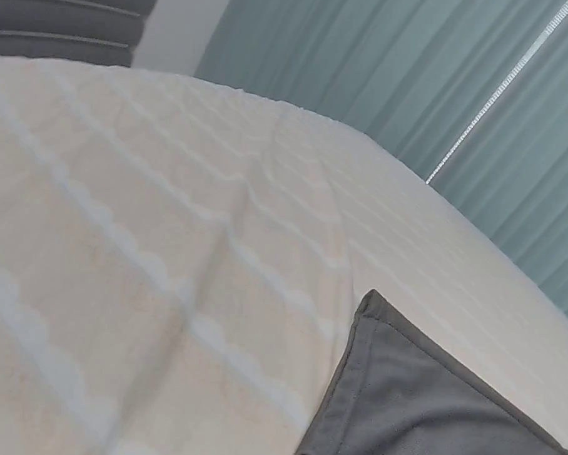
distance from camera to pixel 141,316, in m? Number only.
0.158

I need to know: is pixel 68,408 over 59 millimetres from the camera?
Yes

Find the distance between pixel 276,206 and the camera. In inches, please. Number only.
13.3

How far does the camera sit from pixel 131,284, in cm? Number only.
17.2

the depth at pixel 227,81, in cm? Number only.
211.8

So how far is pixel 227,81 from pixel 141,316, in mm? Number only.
2214

